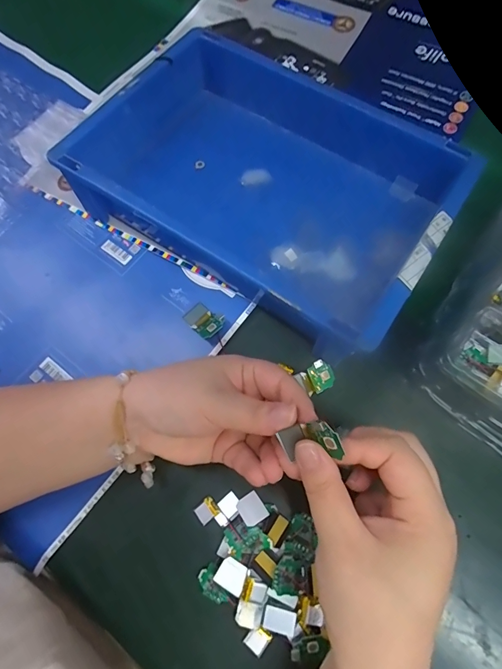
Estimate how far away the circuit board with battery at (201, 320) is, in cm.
32.4
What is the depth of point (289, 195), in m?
0.311
